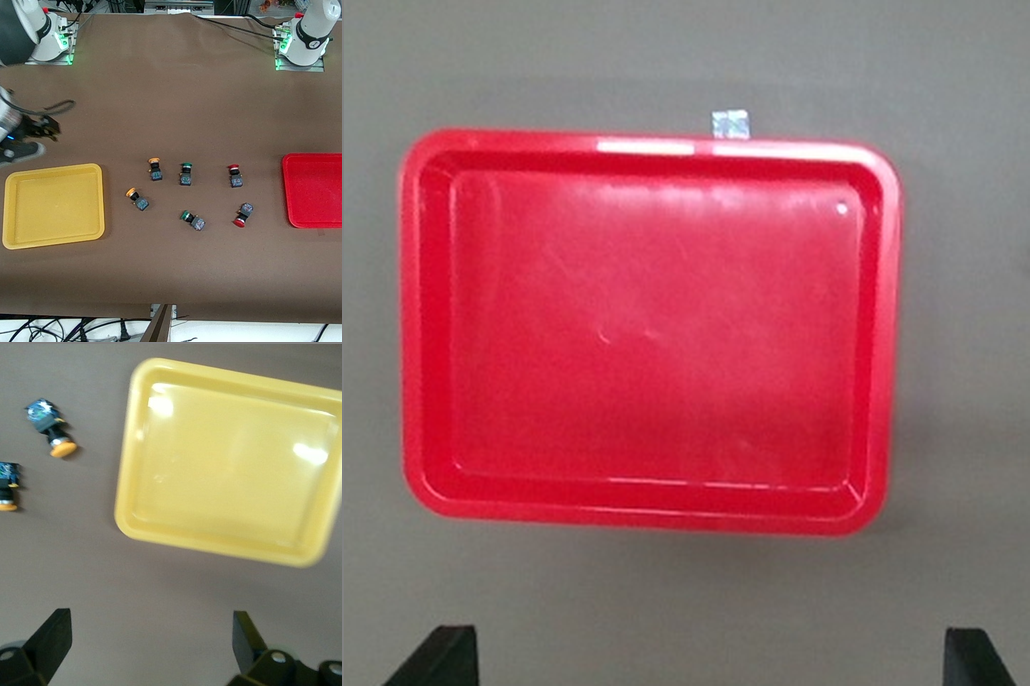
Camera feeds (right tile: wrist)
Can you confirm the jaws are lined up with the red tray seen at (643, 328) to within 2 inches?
Nope
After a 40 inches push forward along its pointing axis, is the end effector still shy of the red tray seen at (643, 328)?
Nope
